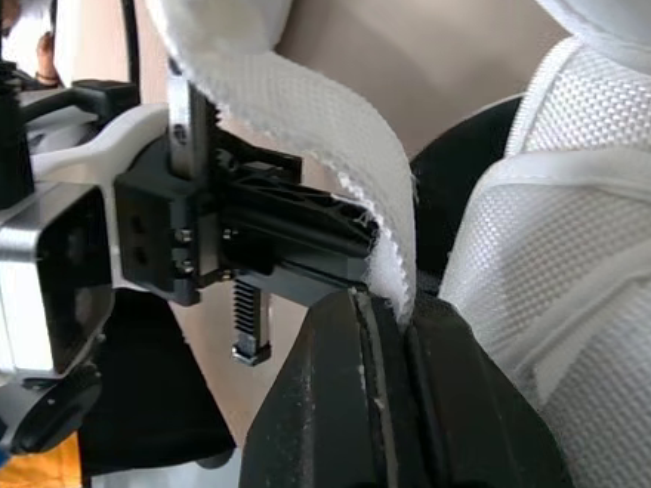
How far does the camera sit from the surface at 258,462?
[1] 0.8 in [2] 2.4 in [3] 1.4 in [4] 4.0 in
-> 2
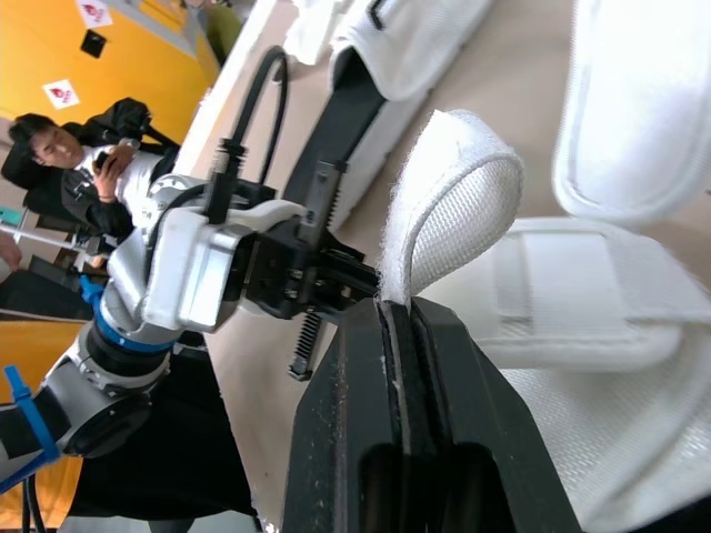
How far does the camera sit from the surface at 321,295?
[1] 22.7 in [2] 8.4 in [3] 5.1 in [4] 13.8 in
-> 2
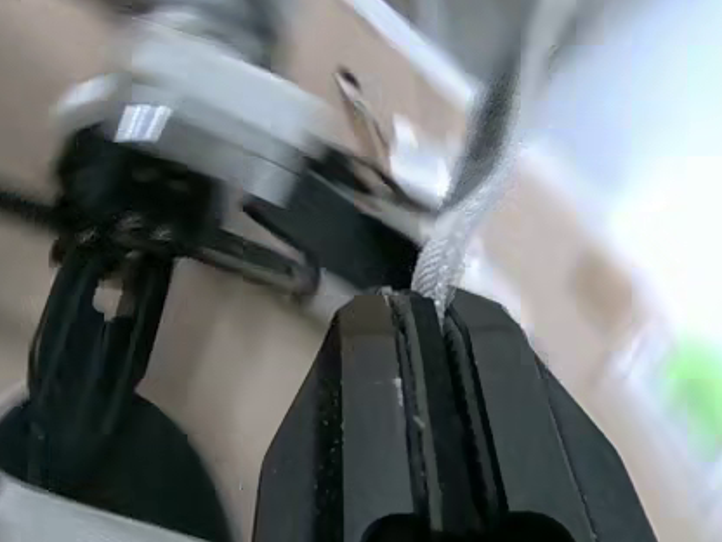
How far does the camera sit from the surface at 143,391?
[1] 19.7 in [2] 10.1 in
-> 2
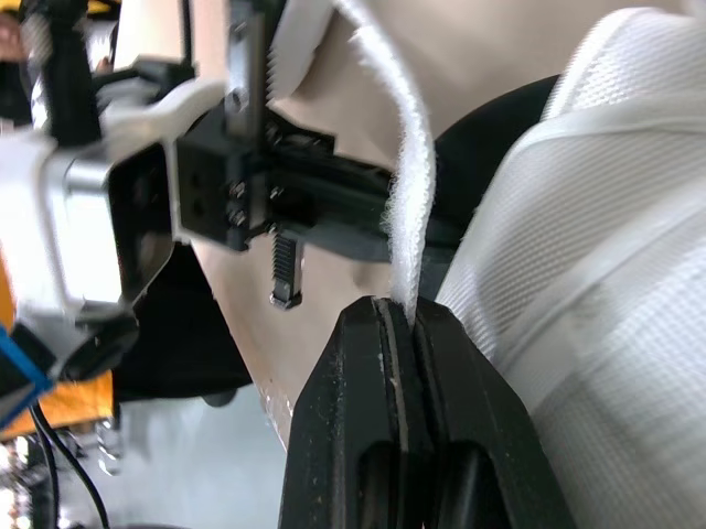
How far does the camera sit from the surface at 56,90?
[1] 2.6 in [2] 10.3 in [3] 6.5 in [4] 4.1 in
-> 4
